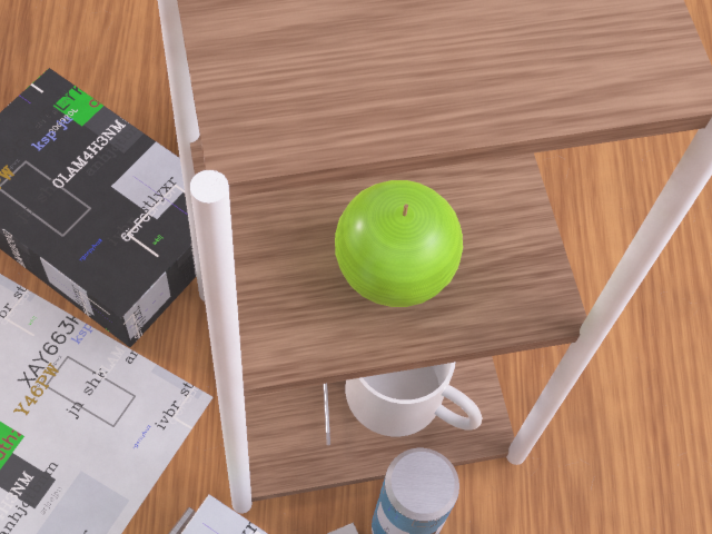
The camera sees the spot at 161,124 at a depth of 1.08 m.
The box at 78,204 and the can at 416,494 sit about 0.39 m from each other.
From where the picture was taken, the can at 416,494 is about 0.79 m away.
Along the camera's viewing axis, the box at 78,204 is 0.96 m out.
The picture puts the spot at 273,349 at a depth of 0.70 m.
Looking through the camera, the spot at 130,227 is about 0.95 m away.
